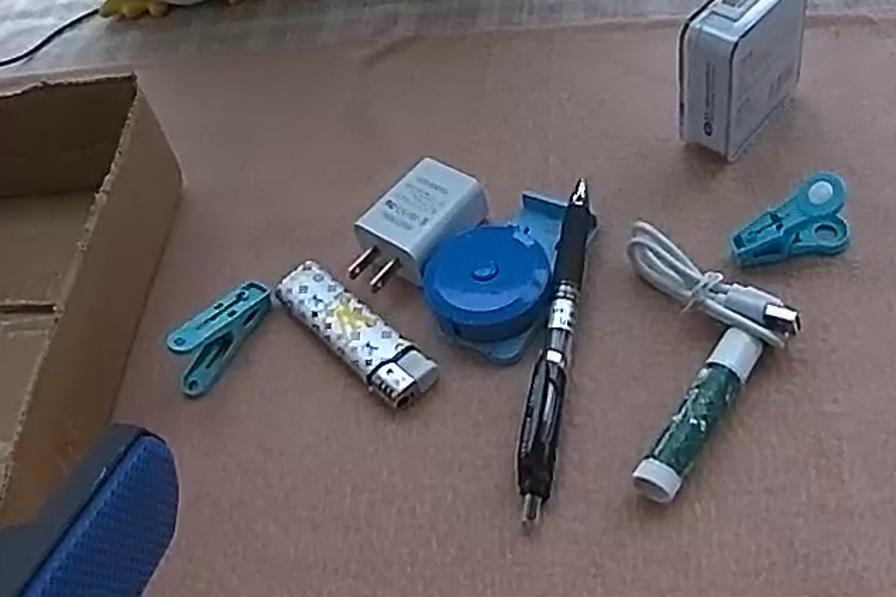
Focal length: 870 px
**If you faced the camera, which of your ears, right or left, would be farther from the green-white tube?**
Right.

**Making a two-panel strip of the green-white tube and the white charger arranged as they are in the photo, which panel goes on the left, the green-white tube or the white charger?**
The white charger.

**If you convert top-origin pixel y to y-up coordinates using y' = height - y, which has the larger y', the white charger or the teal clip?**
The white charger.

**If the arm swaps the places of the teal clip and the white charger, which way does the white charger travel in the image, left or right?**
Left.

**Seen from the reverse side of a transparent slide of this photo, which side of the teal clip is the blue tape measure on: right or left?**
Left.

